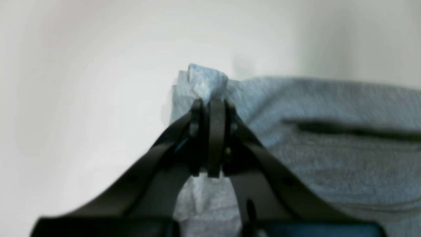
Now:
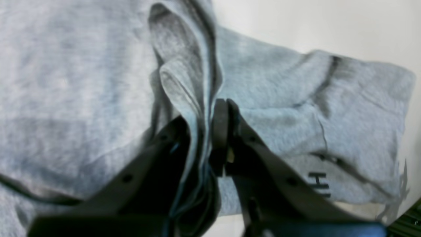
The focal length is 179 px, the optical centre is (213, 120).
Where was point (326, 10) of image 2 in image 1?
out of view
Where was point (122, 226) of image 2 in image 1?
on the gripper
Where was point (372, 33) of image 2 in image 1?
out of view
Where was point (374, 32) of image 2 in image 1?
out of view
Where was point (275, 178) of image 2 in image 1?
on the gripper
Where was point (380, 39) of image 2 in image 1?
out of view
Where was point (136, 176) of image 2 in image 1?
on the gripper
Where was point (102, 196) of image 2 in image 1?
on the gripper
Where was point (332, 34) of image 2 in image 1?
out of view
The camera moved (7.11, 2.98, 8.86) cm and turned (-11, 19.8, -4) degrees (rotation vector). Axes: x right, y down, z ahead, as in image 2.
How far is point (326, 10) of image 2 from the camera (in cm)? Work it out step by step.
In image 1: out of view, so can't triangulate
Estimated depth ≈ 24.2 cm
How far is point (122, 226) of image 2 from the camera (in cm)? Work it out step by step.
In image 1: it moves with the camera, so can't triangulate
Estimated depth ≈ 3.9 cm
